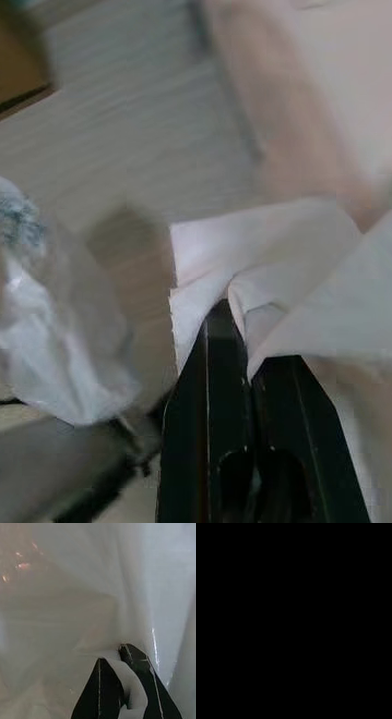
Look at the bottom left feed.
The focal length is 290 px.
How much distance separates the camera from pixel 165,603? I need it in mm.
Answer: 112 millimetres.
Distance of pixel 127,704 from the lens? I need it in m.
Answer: 0.077 metres.
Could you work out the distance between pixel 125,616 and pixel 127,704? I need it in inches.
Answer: 1.7 inches.
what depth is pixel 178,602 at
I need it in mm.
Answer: 115 millimetres.
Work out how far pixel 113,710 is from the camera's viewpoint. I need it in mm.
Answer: 73 millimetres.
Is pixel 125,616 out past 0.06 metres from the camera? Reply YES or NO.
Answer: YES.
